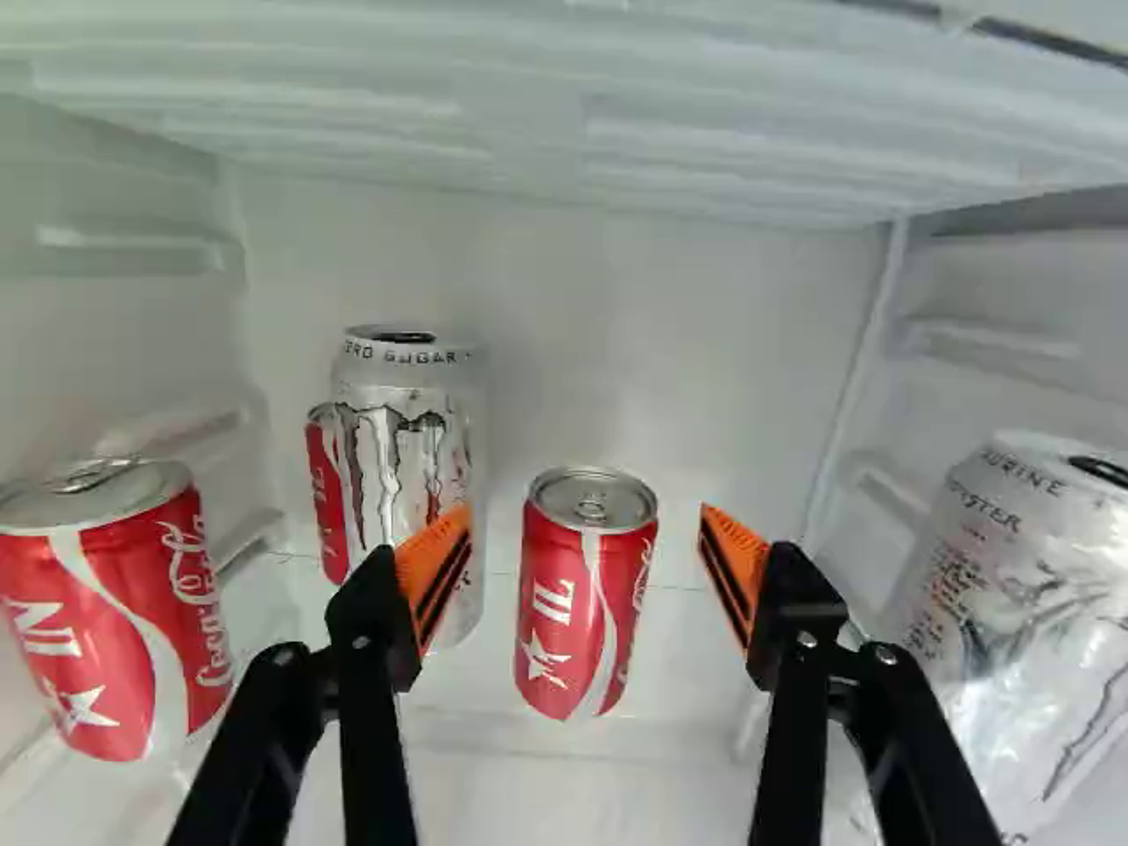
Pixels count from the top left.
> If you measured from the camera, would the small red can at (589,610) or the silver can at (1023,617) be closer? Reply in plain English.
The silver can is nearer the lens.
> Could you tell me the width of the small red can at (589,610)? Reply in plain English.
5.1 cm or so.
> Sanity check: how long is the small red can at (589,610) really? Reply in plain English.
10.2 cm.
